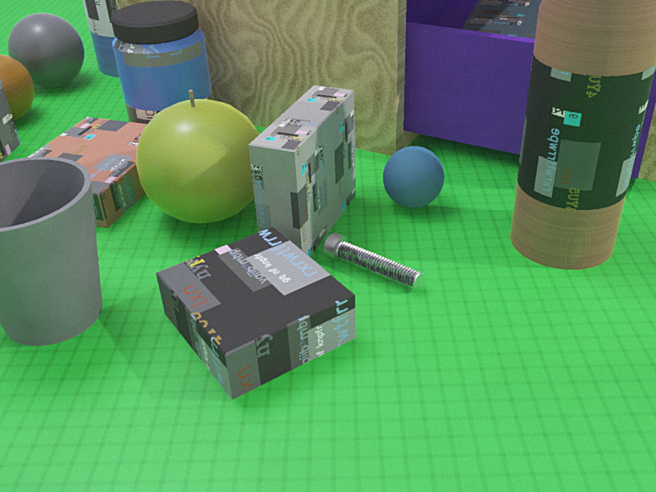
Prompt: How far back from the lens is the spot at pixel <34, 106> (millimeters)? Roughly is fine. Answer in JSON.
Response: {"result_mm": 633}

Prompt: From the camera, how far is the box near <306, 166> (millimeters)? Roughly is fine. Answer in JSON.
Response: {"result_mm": 389}

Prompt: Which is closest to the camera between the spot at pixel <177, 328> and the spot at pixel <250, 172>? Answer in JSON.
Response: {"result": "spot at pixel <177, 328>"}

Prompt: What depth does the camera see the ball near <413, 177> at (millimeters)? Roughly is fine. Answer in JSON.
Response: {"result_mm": 437}

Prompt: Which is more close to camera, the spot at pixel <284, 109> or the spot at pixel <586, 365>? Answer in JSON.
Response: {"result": "spot at pixel <586, 365>"}

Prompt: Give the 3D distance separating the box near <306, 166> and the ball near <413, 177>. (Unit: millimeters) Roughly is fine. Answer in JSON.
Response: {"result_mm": 81}

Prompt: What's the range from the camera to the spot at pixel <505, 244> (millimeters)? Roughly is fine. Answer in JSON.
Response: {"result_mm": 425}

